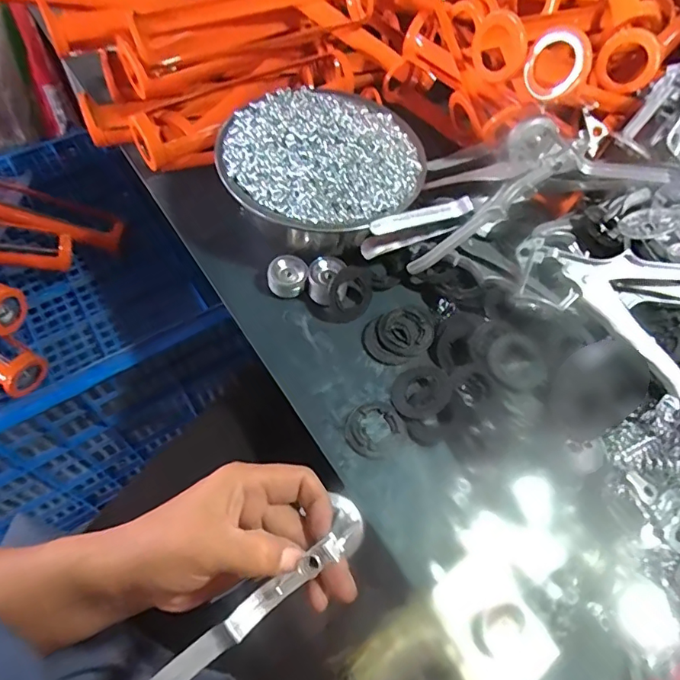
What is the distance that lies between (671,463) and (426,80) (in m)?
0.466

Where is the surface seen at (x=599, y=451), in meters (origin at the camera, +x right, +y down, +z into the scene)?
(0.197, 0.085, 0.376)

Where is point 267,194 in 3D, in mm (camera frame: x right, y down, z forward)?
(-60, -120, 409)

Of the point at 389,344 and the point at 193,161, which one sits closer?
the point at 389,344

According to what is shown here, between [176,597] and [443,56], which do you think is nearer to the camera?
[176,597]

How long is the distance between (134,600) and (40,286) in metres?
0.549

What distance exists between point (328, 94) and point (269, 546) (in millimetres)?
423

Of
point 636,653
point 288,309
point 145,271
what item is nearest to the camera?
point 636,653

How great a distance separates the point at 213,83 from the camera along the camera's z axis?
1.753 feet

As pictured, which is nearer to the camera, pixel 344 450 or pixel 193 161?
pixel 344 450

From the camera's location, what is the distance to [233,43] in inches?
22.08

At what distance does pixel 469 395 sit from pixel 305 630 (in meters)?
0.316

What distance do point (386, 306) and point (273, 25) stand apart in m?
0.369

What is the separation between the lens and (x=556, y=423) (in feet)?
1.272

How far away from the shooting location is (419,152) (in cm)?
45.5

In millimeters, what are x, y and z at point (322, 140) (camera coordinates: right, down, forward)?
(-15, -176, 436)

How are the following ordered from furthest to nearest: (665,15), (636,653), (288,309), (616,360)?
(665,15), (288,309), (616,360), (636,653)

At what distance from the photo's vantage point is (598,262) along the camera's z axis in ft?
1.376

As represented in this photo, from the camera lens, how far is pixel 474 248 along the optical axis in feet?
1.514

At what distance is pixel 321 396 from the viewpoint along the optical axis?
411 mm

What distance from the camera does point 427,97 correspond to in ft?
1.974

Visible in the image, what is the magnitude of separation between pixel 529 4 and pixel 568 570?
1.700 ft

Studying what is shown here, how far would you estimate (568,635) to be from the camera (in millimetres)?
329
